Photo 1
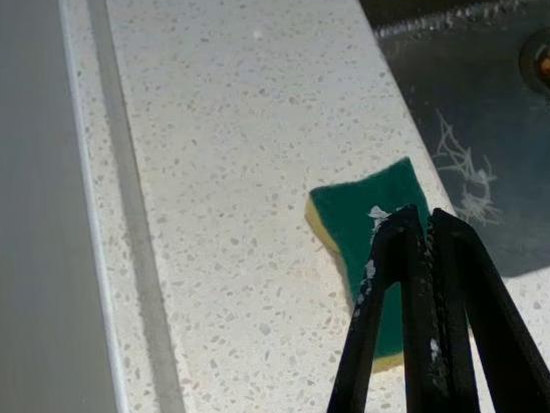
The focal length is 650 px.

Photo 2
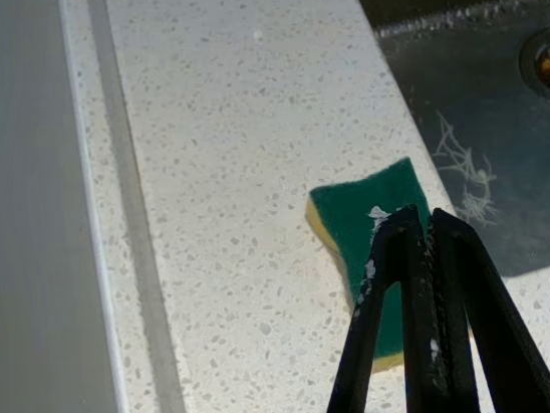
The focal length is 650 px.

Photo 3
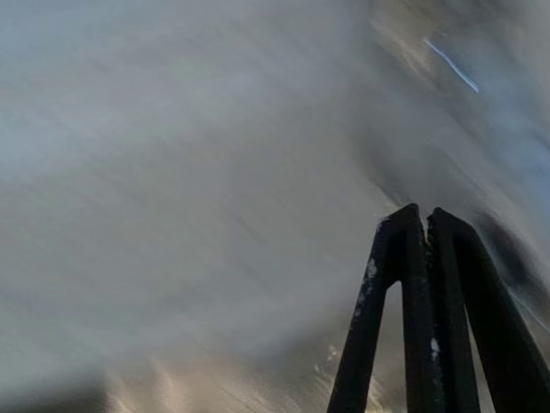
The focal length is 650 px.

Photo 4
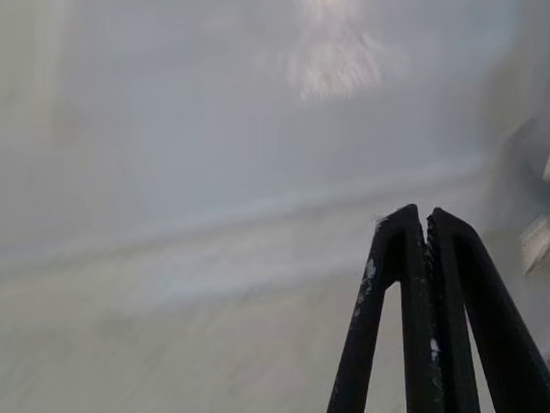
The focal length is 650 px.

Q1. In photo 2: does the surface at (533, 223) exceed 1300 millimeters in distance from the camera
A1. No

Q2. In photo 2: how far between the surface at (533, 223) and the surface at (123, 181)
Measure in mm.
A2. Best guess: 365 millimeters.

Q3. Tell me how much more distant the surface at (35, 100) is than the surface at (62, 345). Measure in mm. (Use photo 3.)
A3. It's 42 millimeters deeper.

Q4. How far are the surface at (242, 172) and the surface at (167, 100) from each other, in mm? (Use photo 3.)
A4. About 43 millimeters, straight-line.

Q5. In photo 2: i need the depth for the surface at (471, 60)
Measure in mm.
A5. It's roughly 660 millimeters from the lens.

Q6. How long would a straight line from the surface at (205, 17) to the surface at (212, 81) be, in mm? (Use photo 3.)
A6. 25 millimeters or so.

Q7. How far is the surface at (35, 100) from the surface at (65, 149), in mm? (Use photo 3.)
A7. My estimate is 24 millimeters.

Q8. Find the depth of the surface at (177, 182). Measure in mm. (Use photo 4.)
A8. 336 millimeters or so.

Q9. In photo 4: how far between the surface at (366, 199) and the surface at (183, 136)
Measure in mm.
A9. It comes to 91 millimeters.

